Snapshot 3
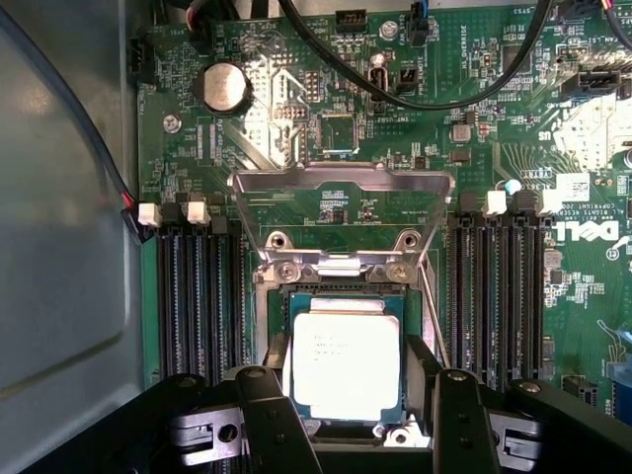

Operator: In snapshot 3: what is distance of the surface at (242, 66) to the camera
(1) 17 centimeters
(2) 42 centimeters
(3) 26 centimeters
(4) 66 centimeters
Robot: 1
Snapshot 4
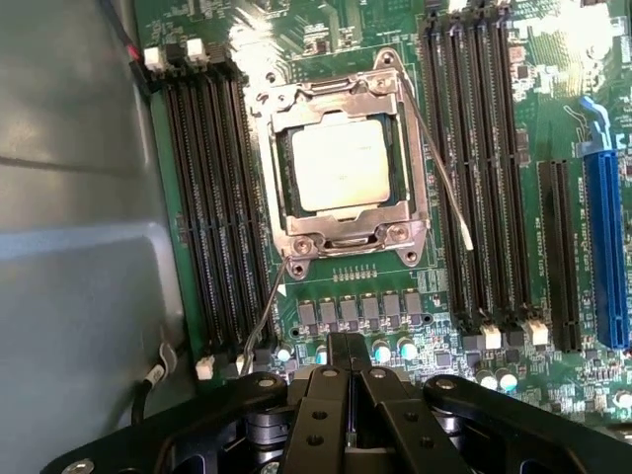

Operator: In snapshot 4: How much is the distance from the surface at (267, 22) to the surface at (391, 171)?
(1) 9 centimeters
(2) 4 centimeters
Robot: 1
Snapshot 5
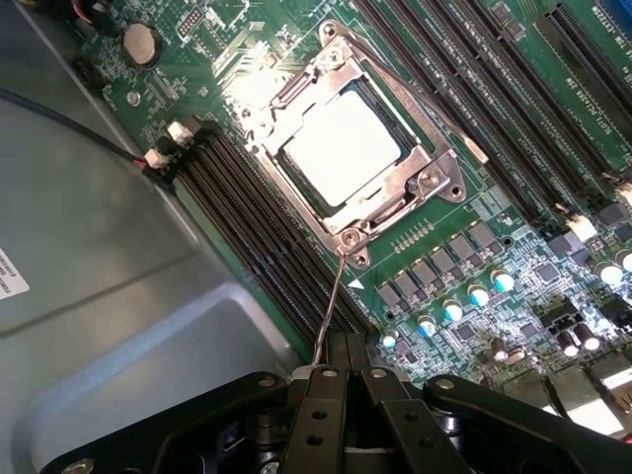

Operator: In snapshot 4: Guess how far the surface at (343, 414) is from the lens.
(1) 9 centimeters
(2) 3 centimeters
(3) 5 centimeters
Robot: 1
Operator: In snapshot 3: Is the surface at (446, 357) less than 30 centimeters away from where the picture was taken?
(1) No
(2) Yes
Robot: 2
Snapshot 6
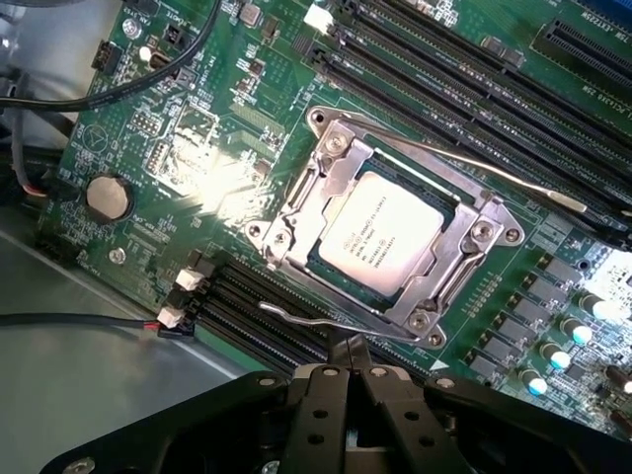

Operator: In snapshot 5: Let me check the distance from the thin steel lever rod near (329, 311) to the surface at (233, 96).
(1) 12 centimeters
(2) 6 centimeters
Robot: 1
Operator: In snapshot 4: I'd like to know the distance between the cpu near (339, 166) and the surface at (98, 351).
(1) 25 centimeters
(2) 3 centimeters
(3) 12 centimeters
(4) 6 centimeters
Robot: 3
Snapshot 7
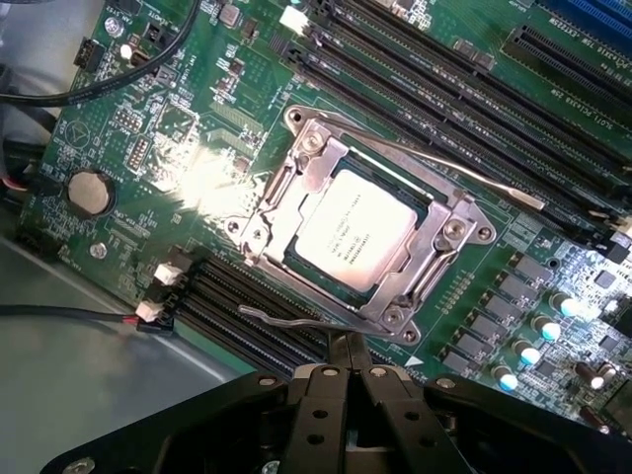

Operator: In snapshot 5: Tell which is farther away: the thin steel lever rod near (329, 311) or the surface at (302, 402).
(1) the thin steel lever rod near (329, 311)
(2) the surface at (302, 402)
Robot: 1
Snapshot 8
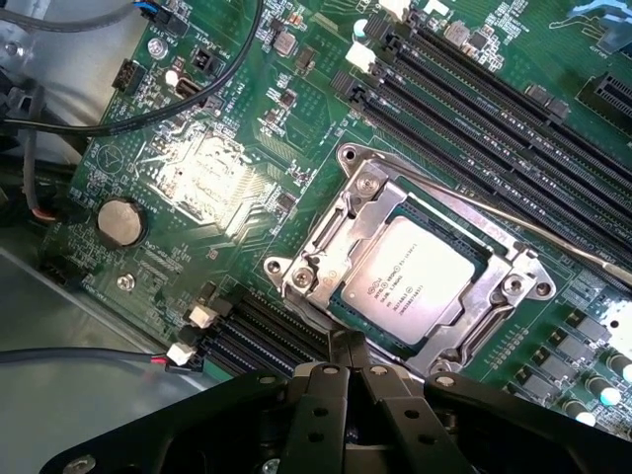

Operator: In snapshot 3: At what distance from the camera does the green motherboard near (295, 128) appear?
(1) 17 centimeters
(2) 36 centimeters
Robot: 1
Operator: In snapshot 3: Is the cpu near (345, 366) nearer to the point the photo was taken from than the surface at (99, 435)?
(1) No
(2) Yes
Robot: 1
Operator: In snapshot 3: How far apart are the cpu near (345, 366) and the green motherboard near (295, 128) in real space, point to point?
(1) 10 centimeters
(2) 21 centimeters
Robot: 1
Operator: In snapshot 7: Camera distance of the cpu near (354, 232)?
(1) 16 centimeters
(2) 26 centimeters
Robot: 1
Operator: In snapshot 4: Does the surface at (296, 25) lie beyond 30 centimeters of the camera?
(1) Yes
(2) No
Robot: 2
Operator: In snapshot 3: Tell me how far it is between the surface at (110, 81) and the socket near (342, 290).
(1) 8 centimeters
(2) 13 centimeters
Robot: 2
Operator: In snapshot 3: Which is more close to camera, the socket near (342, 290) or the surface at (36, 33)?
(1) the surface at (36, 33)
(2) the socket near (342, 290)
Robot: 1
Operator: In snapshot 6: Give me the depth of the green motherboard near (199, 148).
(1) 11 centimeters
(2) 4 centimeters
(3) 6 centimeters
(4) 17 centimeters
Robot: 4
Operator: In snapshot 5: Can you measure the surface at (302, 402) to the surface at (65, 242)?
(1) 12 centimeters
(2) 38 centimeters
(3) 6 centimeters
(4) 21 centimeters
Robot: 1
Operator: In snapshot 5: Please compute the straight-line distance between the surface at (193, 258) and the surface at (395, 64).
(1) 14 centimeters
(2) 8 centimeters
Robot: 1
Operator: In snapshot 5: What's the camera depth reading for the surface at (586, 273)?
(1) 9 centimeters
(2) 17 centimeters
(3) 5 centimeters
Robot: 2
